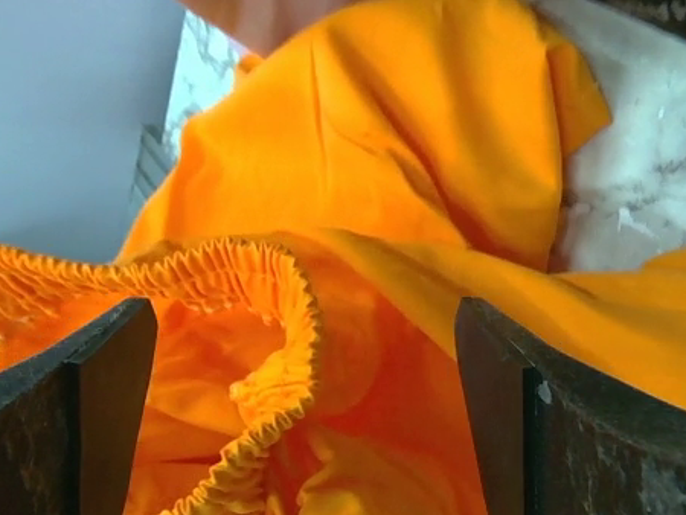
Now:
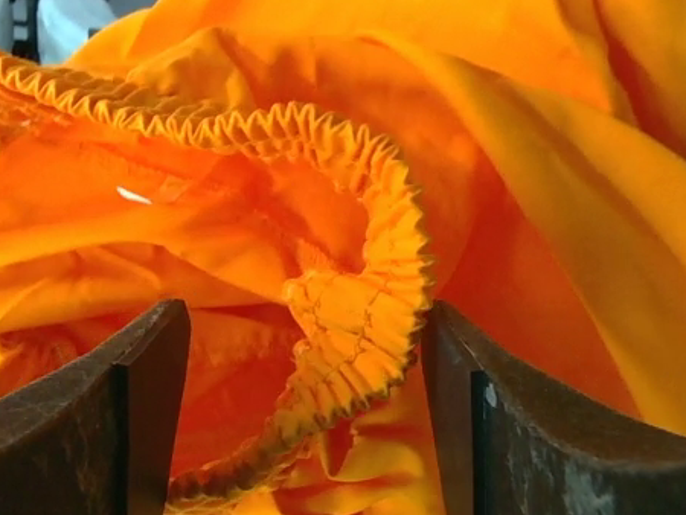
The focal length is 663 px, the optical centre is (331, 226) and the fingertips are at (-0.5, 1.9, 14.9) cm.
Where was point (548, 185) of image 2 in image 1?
[426, 298]
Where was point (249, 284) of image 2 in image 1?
[207, 422]
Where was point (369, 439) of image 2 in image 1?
[316, 495]
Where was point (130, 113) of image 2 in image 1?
[105, 268]
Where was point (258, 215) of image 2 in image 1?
[212, 371]
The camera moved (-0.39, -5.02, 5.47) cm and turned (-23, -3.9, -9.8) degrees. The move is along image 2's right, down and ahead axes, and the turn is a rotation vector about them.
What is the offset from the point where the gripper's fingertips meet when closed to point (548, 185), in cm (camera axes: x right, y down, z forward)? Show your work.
Match in image 1: (426, 298)
Lens distortion: small
Corrected for the turn = (426, 298) rotated by (23, 3.9, 9.8) degrees = (486, 47)
Parallax in y = 47 − 185 = -138 px
Pixels from centre = 47 − 226 = -179 px
Depth = (focal length × move down − pixels from centre × move ahead) ÷ parallax = (663 × (-5.02) − (-179) × 5.47) ÷ (-138) = (-3328.26 − (-979.13)) ÷ (-138) = -2349.13 ÷ (-138) = 17.0 cm
Right of the camera = (x − centre x) × depth ÷ focal length = (548 − 331) × 17.0 ÷ 663 = 5.6 cm
Down from the camera = (y − centre y) × depth ÷ focal length = (185 − 226) × 17.0 ÷ 663 = -1.1 cm
Offset = (right, down, depth) − fingertips = (5.6, -1.1, 17.0) − (-0.5, 1.9, 14.9) = (6.1, -3.0, 2.1) cm
Between the fingers? no
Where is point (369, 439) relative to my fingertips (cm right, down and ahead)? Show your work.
Match in image 1: (316, 495)
Lens distortion: small
Corrected for the turn = (316, 495) rotated by (23, 3.9, 9.8) degrees = (341, 214)
Parallax in y = 214 − 439 = -225 px
Pixels from centre = 214 − 226 = -12 px
Depth = (focal length × move down − pixels from centre × move ahead) ÷ parallax = (663 × (-5.02) − (-12) × 5.47) ÷ (-225) = (-3328.26 − (-65.64)) ÷ (-225) = -3262.62 ÷ (-225) = 14.5 cm
Right of the camera = (x − centre x) × depth ÷ focal length = (369 − 331) × 14.5 ÷ 663 = 0.8 cm
Down from the camera = (y − centre y) × depth ÷ focal length = (439 − 226) × 14.5 ÷ 663 = 4.7 cm
Offset = (right, down, depth) − fingertips = (0.8, 4.7, 14.5) − (-0.5, 1.9, 14.9) = (1.3, 2.8, -0.4) cm
Between the fingers? maybe
